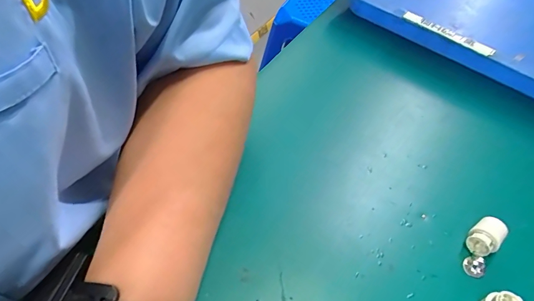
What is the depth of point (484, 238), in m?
0.271
